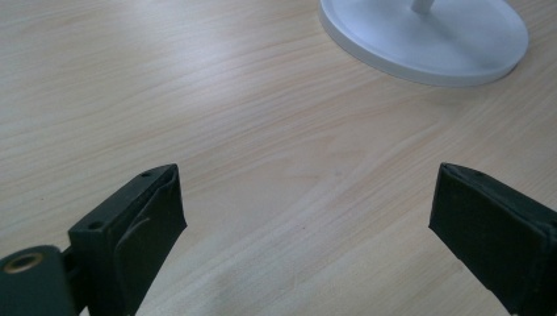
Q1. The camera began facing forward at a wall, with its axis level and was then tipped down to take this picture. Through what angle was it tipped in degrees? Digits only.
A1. 57

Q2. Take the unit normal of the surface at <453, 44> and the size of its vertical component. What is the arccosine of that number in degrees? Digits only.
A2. 1

